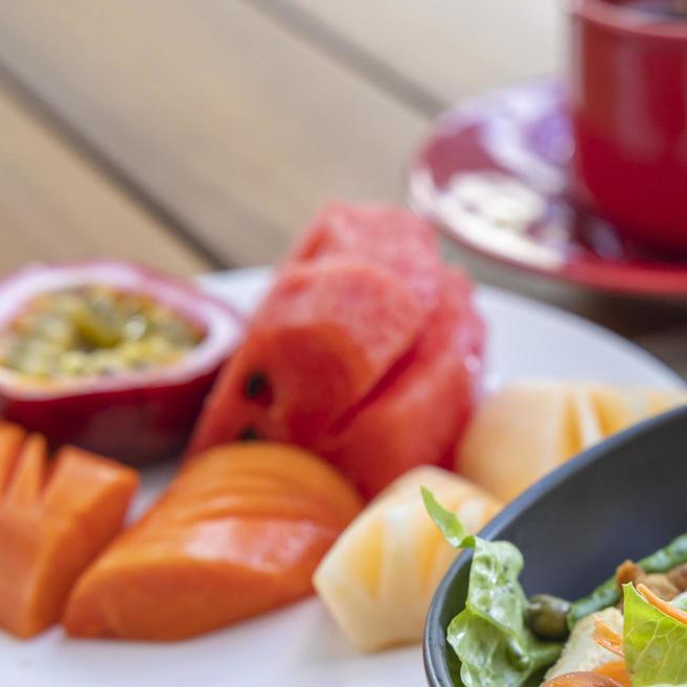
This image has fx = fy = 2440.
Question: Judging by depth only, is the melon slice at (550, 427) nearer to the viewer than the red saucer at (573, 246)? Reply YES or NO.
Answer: YES.

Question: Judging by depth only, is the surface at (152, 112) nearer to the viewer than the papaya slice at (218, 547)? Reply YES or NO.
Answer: NO.

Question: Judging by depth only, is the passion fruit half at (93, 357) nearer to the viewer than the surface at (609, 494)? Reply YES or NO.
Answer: NO.

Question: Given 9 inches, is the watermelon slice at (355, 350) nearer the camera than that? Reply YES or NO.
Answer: NO.

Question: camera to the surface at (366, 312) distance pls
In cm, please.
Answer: 53.9 centimeters.

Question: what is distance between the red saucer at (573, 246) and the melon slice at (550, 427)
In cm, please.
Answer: 10.4 centimeters.

